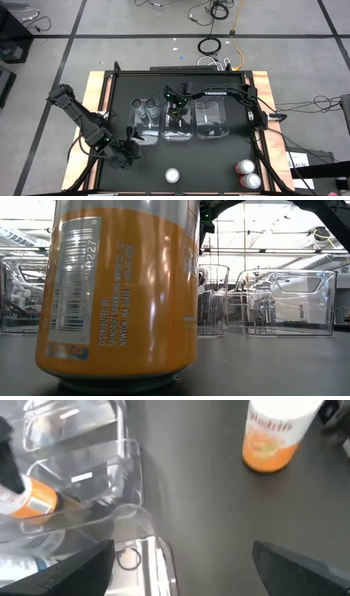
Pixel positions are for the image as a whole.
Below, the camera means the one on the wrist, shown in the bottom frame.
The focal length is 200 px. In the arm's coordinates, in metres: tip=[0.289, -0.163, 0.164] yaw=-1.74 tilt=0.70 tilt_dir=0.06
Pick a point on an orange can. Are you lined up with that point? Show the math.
Orange can: pixel (30, 499)
Spot straight below the gripper: (201, 571)
Gap right in the image: about -0.214 m
Gap up in the image: about 0.090 m
Image right, in the arm's axes = (cos(yaw), sin(yaw)) = (cos(-1.74), sin(-1.74)) = (-0.168, -0.986)
Image up, in the arm's axes = (-sin(yaw), cos(yaw)) = (0.986, -0.168)
Move = gap right * image right + gap up * image up = -0.214 * (-0.168, -0.986) + 0.090 * (0.986, -0.168) = (0.125, 0.196) m
Target = tip + move = (0.289, -0.163) + (0.125, 0.196) = (0.414, 0.033) m
Distance to move = sqrt(0.125^2 + 0.196^2) = 0.232 m
Lined up (within 0.02 m)? 0.232 >= 0.02, so no
